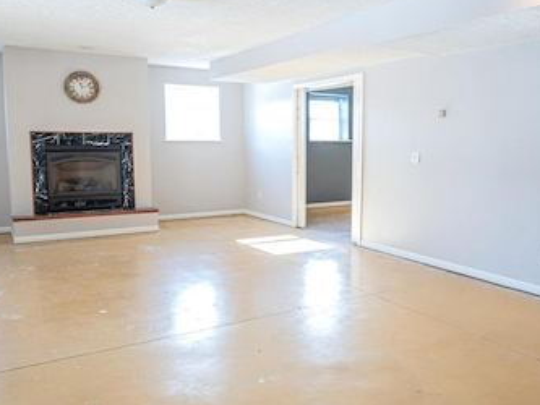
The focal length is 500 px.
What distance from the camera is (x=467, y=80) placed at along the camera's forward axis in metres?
4.42

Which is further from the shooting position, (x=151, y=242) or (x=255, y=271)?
(x=151, y=242)

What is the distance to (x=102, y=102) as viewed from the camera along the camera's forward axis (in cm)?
704

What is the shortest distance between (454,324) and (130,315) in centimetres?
234

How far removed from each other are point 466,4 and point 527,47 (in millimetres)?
981

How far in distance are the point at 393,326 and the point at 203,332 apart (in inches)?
50.7

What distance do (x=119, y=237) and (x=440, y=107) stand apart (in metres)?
4.40

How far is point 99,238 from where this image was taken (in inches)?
268

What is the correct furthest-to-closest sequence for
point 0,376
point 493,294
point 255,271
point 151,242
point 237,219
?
1. point 237,219
2. point 151,242
3. point 255,271
4. point 493,294
5. point 0,376

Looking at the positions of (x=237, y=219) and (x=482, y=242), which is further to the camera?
(x=237, y=219)

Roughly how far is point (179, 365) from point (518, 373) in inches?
75.2

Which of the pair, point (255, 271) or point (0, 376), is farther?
point (255, 271)

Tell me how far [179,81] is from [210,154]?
4.03ft

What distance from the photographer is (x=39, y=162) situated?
22.3 feet

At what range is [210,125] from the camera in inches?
334

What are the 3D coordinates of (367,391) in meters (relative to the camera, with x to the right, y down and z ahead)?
(0.51, 0.97, 2.56)

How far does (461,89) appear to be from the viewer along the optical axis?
4.50 m

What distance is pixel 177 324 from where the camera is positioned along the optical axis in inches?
144

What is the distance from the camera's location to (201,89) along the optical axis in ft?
27.4

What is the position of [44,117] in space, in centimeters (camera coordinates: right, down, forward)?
(-275, -107, 675)

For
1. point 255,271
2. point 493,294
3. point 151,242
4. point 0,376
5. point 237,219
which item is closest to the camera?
point 0,376

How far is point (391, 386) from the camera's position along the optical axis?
2595 millimetres

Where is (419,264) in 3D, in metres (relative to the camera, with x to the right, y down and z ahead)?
(1.56, 0.65, 5.08)
